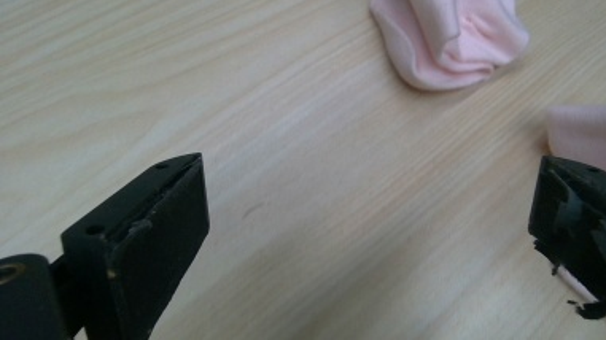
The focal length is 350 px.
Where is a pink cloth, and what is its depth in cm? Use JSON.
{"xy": [455, 34], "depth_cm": 14.2}
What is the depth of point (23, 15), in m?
0.158
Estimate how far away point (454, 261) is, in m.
0.134
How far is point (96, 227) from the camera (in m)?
0.059
